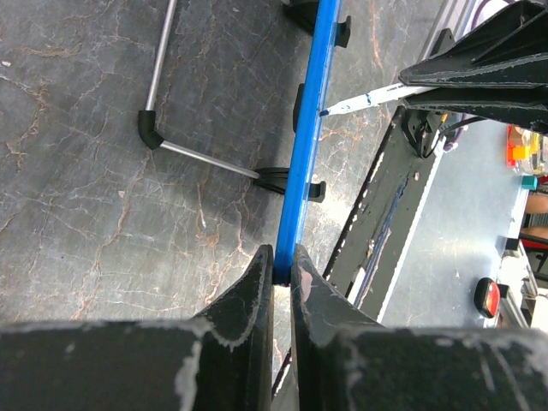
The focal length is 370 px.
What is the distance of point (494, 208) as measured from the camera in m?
0.733

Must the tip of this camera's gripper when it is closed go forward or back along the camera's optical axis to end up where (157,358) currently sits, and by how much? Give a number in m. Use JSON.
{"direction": "back", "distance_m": 0.116}

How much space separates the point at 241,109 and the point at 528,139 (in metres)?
0.779

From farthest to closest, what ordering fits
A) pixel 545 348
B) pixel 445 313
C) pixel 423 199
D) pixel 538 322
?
pixel 538 322 → pixel 445 313 → pixel 423 199 → pixel 545 348

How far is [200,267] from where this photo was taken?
0.281m

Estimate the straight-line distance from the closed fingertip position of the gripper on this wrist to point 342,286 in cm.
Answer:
27.0

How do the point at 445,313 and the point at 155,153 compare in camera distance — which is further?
the point at 445,313

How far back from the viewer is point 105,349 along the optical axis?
34 mm

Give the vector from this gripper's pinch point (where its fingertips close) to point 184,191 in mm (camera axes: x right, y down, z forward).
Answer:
(-67, -29, 119)

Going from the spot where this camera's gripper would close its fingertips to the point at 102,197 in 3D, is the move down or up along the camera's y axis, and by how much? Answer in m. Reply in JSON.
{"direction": "up", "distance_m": 0.024}

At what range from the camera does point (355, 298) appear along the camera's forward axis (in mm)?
416

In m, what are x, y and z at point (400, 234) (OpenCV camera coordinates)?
(0.165, 0.037, 0.477)

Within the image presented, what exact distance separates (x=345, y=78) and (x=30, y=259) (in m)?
0.322

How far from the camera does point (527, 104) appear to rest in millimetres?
191

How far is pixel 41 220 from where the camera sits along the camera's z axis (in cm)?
21.0

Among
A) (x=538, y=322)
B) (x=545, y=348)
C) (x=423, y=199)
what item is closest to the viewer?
(x=545, y=348)

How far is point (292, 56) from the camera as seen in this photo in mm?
334

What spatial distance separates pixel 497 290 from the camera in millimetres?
683

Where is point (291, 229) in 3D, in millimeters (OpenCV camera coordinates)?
(6, 7, 115)

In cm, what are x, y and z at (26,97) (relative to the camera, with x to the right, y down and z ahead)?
(-13.3, -5.9, 20.3)

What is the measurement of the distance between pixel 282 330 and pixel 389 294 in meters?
0.401

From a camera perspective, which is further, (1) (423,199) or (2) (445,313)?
(2) (445,313)

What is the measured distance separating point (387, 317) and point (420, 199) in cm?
17.0

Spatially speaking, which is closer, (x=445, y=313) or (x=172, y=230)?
(x=172, y=230)

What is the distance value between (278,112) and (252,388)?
0.291m

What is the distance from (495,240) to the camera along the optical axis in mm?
747

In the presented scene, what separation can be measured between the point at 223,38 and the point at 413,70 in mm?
145
